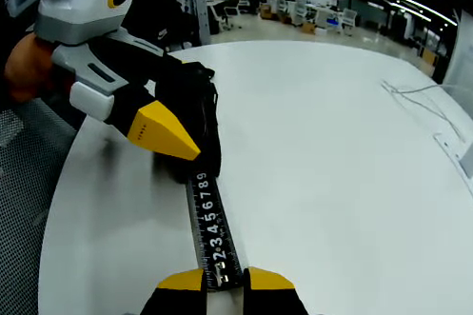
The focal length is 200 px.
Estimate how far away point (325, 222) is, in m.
0.136
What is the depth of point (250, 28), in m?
3.313
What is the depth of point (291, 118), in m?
0.218
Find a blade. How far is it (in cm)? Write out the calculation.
Location: (209, 226)
Opposite edges: (194, 237), (228, 226)
Size in pixels = sqrt((228 - 194)^2 + (237 - 226)^2) = 36 px
Actual size ≈ 2.3 cm
Distance from the camera = focal length * actual size / size in pixels = 200 * 2.3 / 36 = 12.8 cm
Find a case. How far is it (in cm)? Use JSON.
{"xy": [196, 108], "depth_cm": 14.8}
